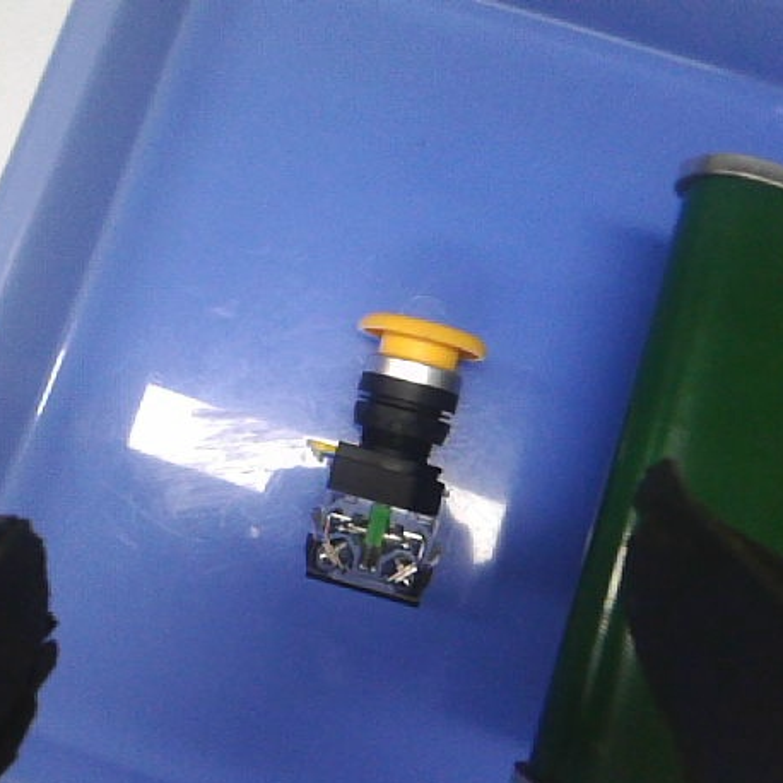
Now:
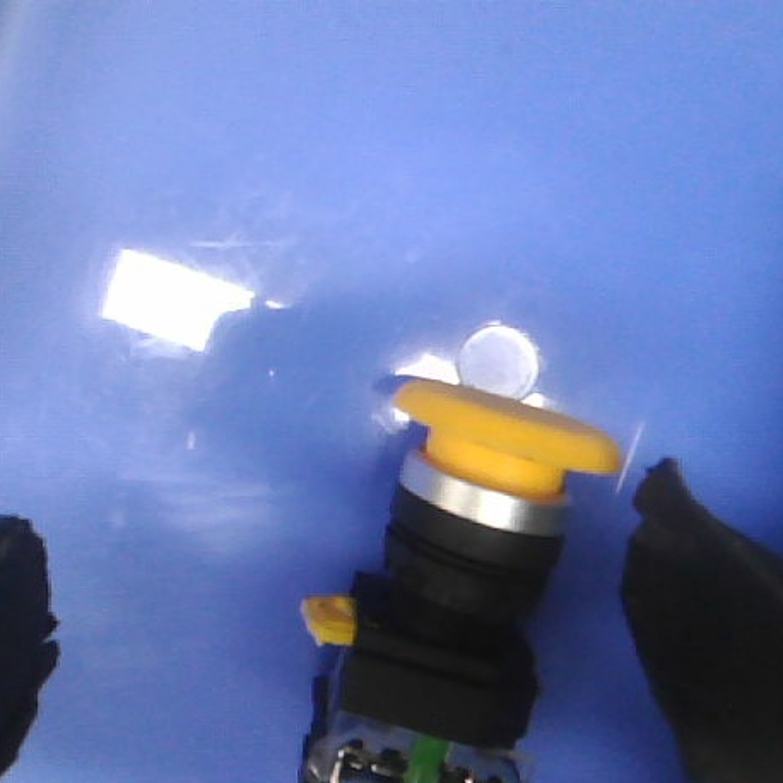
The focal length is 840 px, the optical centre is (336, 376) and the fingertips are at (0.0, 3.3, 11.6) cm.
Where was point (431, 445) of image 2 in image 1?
[382, 346]
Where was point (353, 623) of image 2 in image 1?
[335, 444]
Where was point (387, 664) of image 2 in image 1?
[354, 463]
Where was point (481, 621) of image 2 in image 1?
[410, 438]
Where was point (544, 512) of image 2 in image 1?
[447, 376]
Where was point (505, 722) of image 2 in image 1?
[424, 496]
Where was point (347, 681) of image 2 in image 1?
[332, 473]
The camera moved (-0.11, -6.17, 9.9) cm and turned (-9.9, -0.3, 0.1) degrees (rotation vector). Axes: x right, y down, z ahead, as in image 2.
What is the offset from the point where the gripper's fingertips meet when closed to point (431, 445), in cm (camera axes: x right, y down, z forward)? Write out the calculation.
Match in image 1: (382, 346)
Lens distortion: small
Without the rotation = (382, 346) rotated by (9.9, 0.3, -0.1) degrees = (387, 198)
Shift in y = 198 - 445 = -247 px
Pixels from centre = 198 - 376 = -178 px
Depth = (focal length * move down - pixels from centre * move ahead) / shift = (840 * (-6.17) - (-178) * 9.9) / (-247) = (-5182.8 - (-1762.2)) / (-247) = -3420.6 / (-247) = 13.8 cm
Right of the camera = (x - centre x) * depth / focal length = (431 - 336) * 13.8 / 840 = 1.6 cm
Down from the camera = (y - centre y) * depth / focal length = (445 - 376) * 13.8 / 840 = 1.1 cm
Offset = (right, down, depth) - fingertips = (1.6, 1.1, 13.8) - (0.0, 3.3, 11.6) = (1.6, -2.2, 2.2) cm
Between the fingers? no
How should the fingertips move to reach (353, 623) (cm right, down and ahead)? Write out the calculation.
Match in image 1: (335, 444)
Lens distortion: small
Without the rotation = (335, 444) rotated by (9.9, 0.3, -0.1) degrees = (339, 298)
Shift in y = 298 - 623 = -325 px
Pixels from centre = 298 - 376 = -78 px
Depth = (focal length * move down - pixels from centre * move ahead) / shift = (840 * (-6.17) - (-78) * 9.9) / (-325) = (-5182.8 - (-772.2)) / (-325) = -4410.6 / (-325) = 13.6 cm
Right of the camera = (x - centre x) * depth / focal length = (353 - 336) * 13.6 / 840 = 0.3 cm
Down from the camera = (y - centre y) * depth / focal length = (623 - 376) * 13.6 / 840 = 4.0 cm
Offset = (right, down, depth) - fingertips = (0.3, 4.0, 13.6) - (0.0, 3.3, 11.6) = (0.3, 0.7, 2.0) cm
Between the fingers? no
